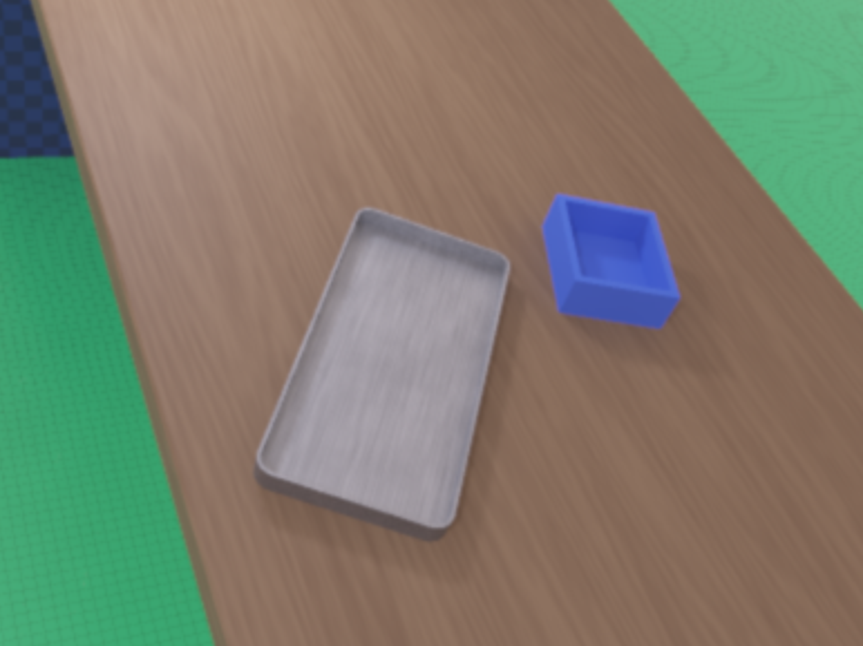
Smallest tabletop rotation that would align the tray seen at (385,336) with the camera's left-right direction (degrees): 79
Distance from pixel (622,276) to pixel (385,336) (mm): 208
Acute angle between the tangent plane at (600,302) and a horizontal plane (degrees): 90
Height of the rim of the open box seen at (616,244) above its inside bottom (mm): 27
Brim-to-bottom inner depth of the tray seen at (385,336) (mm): 13
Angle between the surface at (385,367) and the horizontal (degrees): 0
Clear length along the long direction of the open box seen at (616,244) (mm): 83
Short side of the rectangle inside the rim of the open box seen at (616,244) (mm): 69
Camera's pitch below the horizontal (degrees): 43
